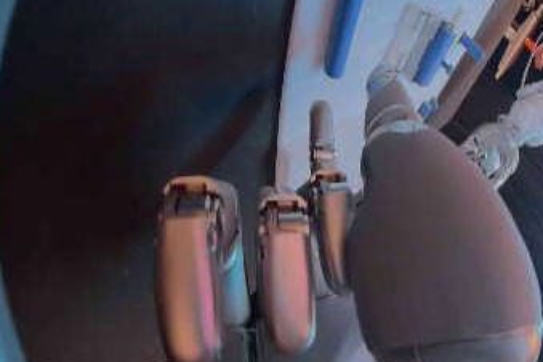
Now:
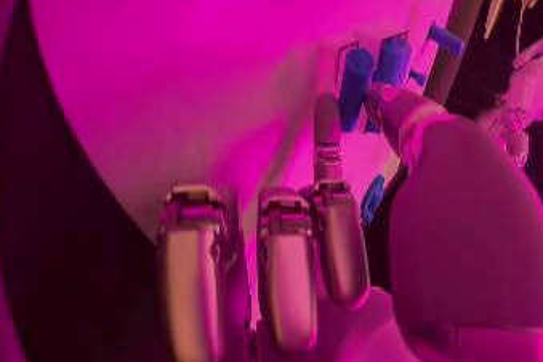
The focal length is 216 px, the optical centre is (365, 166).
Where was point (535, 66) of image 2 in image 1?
[534, 99]
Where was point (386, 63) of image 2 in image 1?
[442, 32]
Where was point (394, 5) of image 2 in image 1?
[449, 2]
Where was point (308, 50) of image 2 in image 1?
out of view
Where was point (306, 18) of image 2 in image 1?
out of view
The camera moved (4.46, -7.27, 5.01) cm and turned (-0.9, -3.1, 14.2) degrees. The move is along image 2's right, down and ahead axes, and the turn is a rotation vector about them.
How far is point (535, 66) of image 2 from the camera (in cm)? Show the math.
In image 1: (534, 99)
Lens distortion: too large to triangulate
Estimated depth ≈ 33.3 cm
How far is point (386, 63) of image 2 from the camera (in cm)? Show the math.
In image 1: (442, 32)
Lens distortion: too large to triangulate
Estimated depth ≈ 14.1 cm
